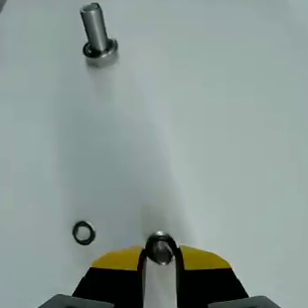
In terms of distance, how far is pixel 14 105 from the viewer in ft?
0.624

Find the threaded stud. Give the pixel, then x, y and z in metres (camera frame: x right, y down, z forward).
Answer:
(94, 34), at (-0.055, -0.112, 0.168)

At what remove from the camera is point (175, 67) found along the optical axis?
0.659 ft

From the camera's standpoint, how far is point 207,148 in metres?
0.171

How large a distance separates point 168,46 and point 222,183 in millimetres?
156

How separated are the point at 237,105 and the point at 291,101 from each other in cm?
7.0

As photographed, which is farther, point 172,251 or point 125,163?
point 125,163

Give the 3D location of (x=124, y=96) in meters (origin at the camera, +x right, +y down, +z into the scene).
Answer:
(-0.027, -0.053, 0.189)

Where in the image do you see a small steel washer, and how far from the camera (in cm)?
(160,249), 12.2 cm

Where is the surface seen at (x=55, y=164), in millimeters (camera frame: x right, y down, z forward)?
(-85, 9, 168)

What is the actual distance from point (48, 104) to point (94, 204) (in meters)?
0.113

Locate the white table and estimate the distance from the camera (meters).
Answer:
(249, 116), 0.182 meters

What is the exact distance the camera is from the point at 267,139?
174 mm

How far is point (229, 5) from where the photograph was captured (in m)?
0.248

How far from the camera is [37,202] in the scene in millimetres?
157

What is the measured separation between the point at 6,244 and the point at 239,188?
21.2 cm

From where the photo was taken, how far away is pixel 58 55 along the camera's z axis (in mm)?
212

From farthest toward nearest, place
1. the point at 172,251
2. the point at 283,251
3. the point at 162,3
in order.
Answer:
the point at 162,3
the point at 283,251
the point at 172,251

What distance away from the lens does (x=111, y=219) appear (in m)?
0.153

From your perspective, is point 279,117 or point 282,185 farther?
point 279,117
